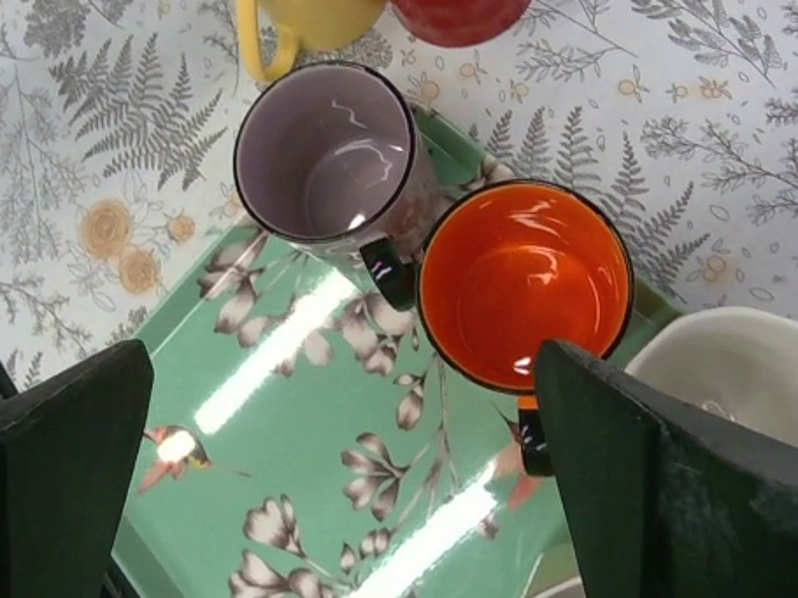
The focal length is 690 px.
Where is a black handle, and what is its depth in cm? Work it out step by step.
Pixel: (395, 279)
Opposite edges: (375, 284), (411, 263)
Size in the image = sqrt((411 - 375)^2 + (284 - 263)^2) = 42 px
Real size: about 1.9 cm
Distance from the camera = focal length * real size / size in the image = 690 * 1.9 / 42 = 31.2 cm
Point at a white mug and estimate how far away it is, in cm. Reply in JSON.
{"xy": [756, 369], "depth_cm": 24.3}
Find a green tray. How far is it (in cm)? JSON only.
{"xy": [325, 483], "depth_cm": 37.3}
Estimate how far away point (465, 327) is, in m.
0.35
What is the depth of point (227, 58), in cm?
45.2
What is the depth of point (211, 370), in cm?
40.7
